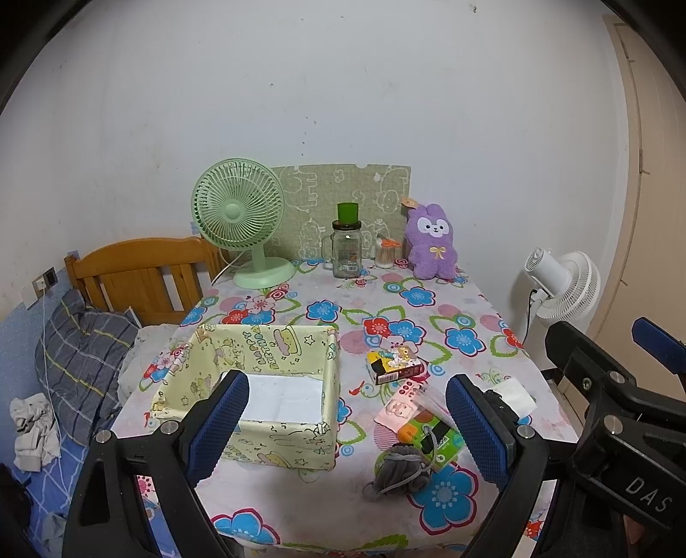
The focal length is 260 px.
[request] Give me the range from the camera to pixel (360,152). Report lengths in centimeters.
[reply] The camera is 64.8 cm from pixel (360,152).
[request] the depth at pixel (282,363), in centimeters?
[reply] Pixel (282,363) sits about 35.9 cm away.
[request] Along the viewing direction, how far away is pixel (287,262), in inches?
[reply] 28.7 in or so.
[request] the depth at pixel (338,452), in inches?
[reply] Somewhere near 11.1 in.
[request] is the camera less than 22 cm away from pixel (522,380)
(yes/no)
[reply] No.
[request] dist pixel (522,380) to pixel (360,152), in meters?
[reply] I'd say 0.667 m.
